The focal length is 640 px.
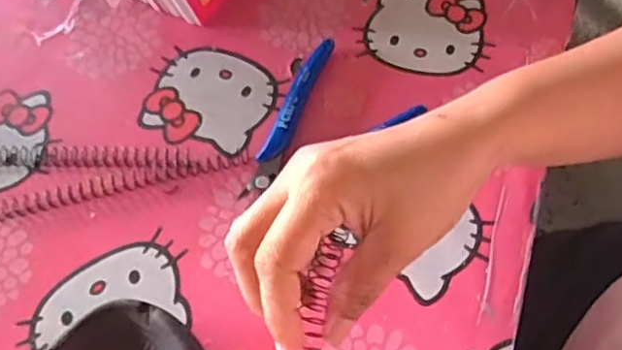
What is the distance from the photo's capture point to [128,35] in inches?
17.68

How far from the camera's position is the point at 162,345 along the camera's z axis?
0.34 metres

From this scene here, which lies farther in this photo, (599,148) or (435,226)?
(599,148)

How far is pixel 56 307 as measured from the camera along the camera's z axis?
14.61 inches

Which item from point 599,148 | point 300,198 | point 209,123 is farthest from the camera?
point 209,123

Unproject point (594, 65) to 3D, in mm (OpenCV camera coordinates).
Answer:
(139, -54, 298)

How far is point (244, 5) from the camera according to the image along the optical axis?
1.464 feet

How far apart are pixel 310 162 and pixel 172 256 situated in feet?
0.51

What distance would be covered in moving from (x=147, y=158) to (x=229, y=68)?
0.270 feet

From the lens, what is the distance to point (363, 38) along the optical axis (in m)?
0.43

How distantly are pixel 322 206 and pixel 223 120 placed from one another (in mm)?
184

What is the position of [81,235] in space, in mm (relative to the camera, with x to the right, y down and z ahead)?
(-132, 34, 387)

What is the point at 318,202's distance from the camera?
0.24 meters

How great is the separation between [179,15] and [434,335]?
0.28 m

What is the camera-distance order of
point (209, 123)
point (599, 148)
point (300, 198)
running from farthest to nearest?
point (209, 123), point (599, 148), point (300, 198)

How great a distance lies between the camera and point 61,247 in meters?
0.39

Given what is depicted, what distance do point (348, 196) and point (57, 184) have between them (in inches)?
8.78

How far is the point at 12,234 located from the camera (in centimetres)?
39.0

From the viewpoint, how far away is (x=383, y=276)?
26.4 centimetres

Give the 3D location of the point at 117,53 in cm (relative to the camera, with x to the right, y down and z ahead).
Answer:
(-12.9, -8.3, 44.2)

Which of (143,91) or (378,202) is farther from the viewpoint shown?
(143,91)

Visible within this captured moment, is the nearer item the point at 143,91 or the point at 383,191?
the point at 383,191

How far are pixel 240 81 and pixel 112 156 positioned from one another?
0.304ft
